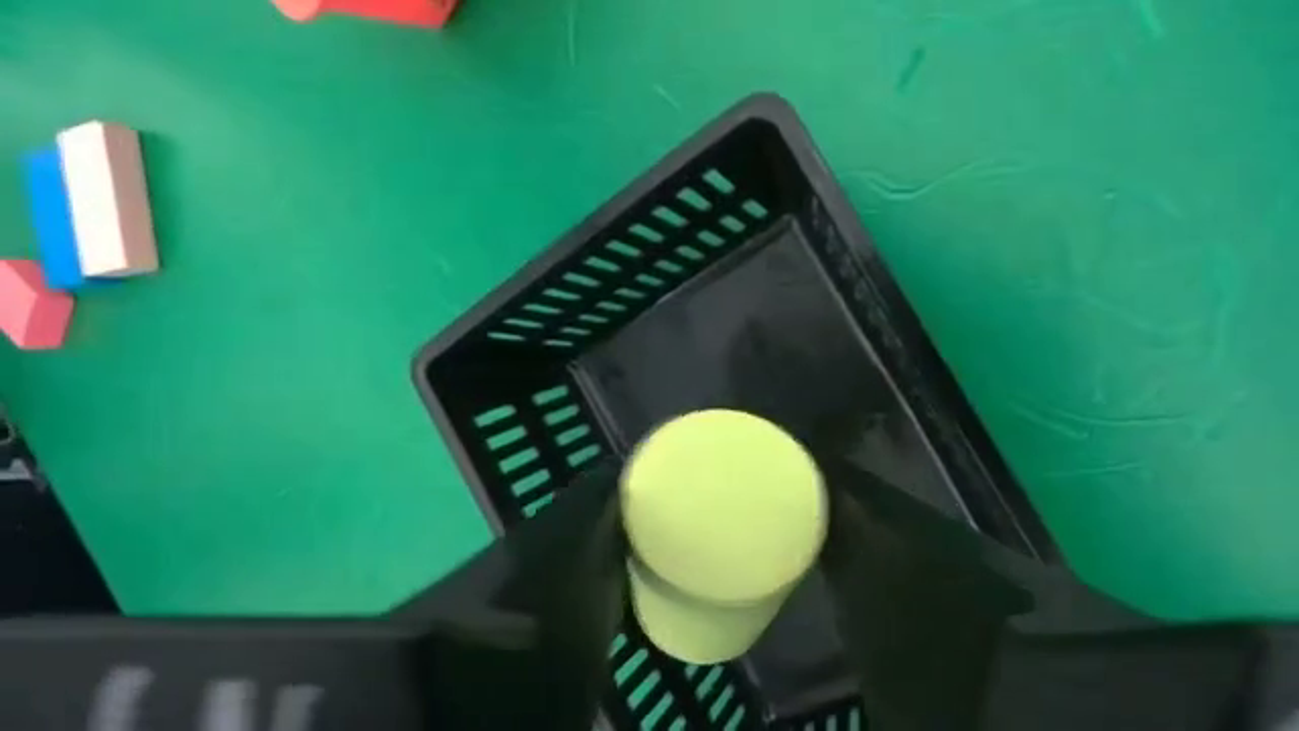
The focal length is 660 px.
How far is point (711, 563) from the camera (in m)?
0.085
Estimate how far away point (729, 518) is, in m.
0.088
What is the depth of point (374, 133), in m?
0.231
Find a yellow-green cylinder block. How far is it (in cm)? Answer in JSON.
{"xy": [715, 516], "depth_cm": 8.8}
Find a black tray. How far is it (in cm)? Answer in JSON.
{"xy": [607, 323], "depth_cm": 19.0}
